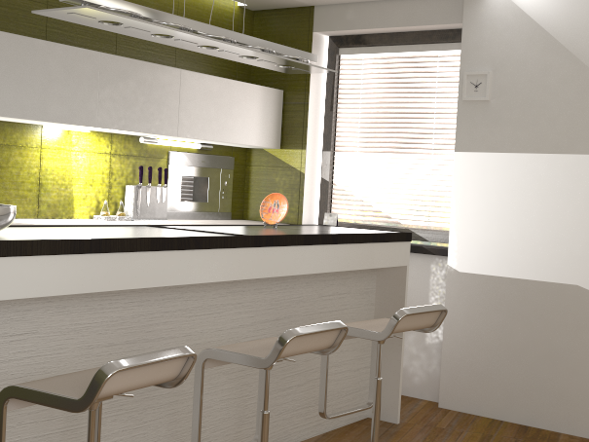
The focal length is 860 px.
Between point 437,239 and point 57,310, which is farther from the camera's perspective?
point 437,239

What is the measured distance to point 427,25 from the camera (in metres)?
5.69

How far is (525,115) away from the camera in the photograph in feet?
16.9

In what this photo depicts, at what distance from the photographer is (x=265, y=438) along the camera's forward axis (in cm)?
336

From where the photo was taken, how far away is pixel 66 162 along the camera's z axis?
5.29 m

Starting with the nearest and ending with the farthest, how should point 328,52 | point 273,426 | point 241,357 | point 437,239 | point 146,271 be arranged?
point 241,357 < point 146,271 < point 273,426 < point 437,239 < point 328,52

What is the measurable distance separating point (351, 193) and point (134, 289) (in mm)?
2907

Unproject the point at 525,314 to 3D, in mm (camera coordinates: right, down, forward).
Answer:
(1397, 570, 5146)

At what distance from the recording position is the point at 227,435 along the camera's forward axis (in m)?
4.15

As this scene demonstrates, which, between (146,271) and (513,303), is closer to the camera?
(146,271)

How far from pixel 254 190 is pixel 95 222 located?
5.50 ft

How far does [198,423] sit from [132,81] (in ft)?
8.40

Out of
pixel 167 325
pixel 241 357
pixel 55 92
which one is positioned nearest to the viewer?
pixel 241 357

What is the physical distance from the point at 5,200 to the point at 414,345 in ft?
8.87

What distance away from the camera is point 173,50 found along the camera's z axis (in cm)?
593

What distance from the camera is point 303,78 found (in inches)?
247

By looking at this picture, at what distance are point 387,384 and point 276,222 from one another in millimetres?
1212

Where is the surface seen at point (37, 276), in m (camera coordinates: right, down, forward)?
(-0.86, 0.19, 2.99)

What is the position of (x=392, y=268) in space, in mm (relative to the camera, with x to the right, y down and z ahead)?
(583, 280, 5084)

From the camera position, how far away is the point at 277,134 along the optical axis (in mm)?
6359

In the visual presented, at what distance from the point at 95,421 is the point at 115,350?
883 mm

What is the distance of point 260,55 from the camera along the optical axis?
166 inches

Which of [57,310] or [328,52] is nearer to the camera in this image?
[57,310]
